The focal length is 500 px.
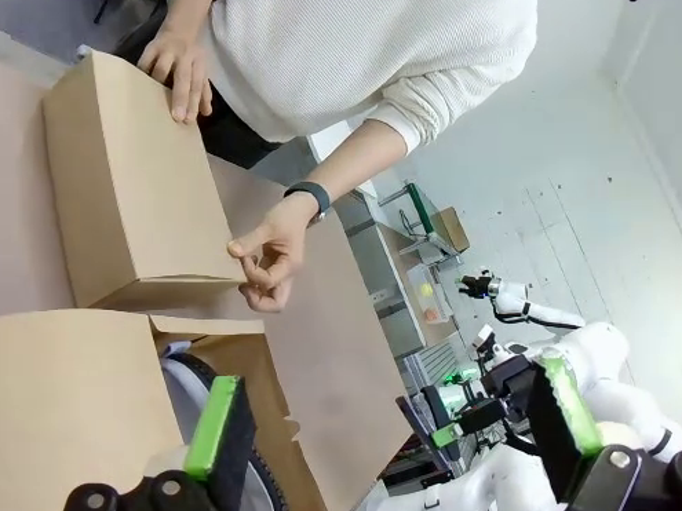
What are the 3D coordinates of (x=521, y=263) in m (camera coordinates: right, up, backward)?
(1.302, -0.061, -3.452)

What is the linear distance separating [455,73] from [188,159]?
16.57 inches

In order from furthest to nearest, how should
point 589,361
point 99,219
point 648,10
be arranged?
point 648,10 → point 589,361 → point 99,219

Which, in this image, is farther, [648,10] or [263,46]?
[648,10]

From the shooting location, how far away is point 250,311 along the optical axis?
68.2 cm

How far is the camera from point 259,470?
1.377 feet

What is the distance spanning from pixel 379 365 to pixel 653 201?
312.6 centimetres

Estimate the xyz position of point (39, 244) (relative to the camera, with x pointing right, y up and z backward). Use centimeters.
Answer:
(-27.5, 0.9, -39.8)

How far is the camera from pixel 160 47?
54.2 centimetres

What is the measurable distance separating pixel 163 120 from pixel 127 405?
1.033ft

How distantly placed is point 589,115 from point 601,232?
3.009 feet

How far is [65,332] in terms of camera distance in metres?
0.30

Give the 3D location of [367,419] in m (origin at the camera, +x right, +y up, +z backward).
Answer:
(0.045, -0.293, -0.859)

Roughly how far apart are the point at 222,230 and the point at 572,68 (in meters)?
3.62

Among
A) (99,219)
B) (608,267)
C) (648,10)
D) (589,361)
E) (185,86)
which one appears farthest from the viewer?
(608,267)

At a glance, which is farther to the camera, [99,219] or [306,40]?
[306,40]

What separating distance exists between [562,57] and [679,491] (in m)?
3.75

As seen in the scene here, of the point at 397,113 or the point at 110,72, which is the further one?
the point at 397,113

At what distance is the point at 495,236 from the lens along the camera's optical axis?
353.8cm

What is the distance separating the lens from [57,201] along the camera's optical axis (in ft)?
1.43

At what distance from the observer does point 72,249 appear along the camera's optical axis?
0.42 metres

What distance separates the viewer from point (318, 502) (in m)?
0.51

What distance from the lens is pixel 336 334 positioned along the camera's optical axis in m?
0.91
